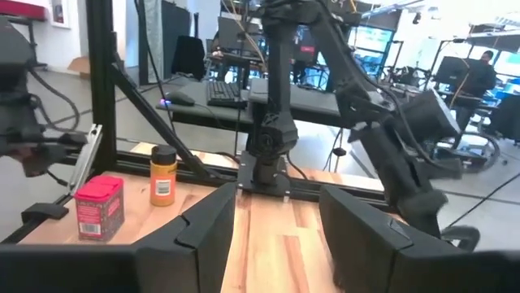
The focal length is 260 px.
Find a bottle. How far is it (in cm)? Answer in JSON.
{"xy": [163, 159], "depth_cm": 47.8}
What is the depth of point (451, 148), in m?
3.674
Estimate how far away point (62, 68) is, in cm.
485.7
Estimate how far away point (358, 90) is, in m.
0.424
